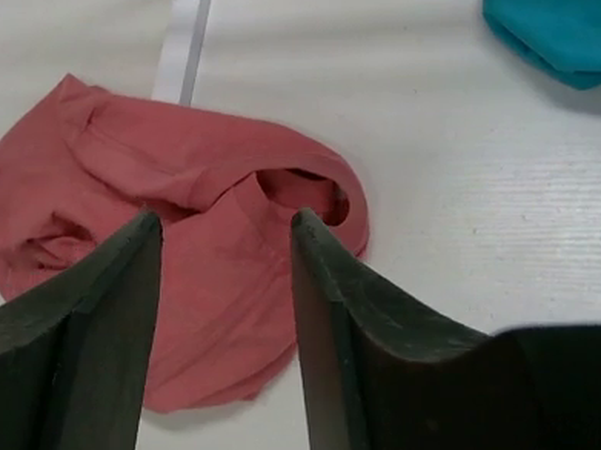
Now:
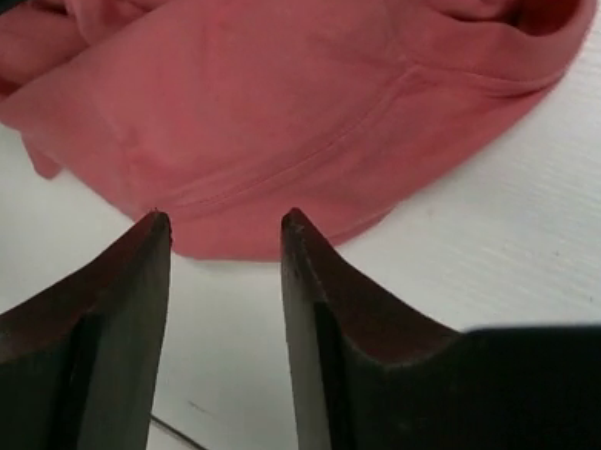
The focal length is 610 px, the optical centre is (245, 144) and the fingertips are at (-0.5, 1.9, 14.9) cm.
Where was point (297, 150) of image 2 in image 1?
[220, 316]
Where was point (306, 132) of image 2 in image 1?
[223, 304]
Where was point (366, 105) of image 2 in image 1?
[256, 283]
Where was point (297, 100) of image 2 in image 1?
[214, 286]
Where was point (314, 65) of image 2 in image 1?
[220, 264]
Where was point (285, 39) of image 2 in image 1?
[202, 252]
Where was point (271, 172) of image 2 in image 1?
[208, 334]
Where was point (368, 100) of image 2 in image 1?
[256, 280]
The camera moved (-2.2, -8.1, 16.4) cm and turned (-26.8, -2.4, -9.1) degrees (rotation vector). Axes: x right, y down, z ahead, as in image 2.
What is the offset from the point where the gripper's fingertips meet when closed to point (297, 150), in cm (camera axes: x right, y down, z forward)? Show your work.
In image 1: (220, 316)
Lens distortion: small
Corrected for the turn = (220, 316) rotated by (26.8, 2.4, 9.1) degrees = (243, 22)
Disparity in y = 22 - 150 = -128 px
Pixels from centre = 22 - 144 = -122 px
Depth = (focal length * move down - pixels from centre * move ahead) / disparity = (610 * (-8.1) - (-122) * 16.4) / (-128) = (-4941 - (-2000.8)) / (-128) = -2940.2 / (-128) = 23.0 cm
Right of the camera = (x - centre x) * depth / focal length = (297 - 245) * 23.0 / 610 = 2.0 cm
Down from the camera = (y - centre y) * depth / focal length = (150 - 144) * 23.0 / 610 = 0.2 cm
From the fingertips = (right, down, depth) - fingertips = (2.0, 0.2, 23.0) - (-0.5, 1.9, 14.9) = (2.5, -1.7, 8.1) cm
Between the fingers? no
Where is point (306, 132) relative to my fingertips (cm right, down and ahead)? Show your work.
In image 1: (223, 304)
Lens distortion: small
Corrected for the turn = (223, 304) rotated by (26.8, 2.4, 9.1) degrees = (247, 11)
Disparity in y = 11 - 132 = -121 px
Pixels from centre = 11 - 144 = -133 px
Depth = (focal length * move down - pixels from centre * move ahead) / disparity = (610 * (-8.1) - (-133) * 16.4) / (-121) = (-4941 - (-2181.2)) / (-121) = -2759.8 / (-121) = 22.8 cm
Right of the camera = (x - centre x) * depth / focal length = (306 - 245) * 22.8 / 610 = 2.3 cm
Down from the camera = (y - centre y) * depth / focal length = (132 - 144) * 22.8 / 610 = -0.4 cm
From the fingertips = (right, down, depth) - fingertips = (2.3, -0.4, 22.8) - (-0.5, 1.9, 14.9) = (2.8, -2.3, 7.9) cm
Between the fingers? no
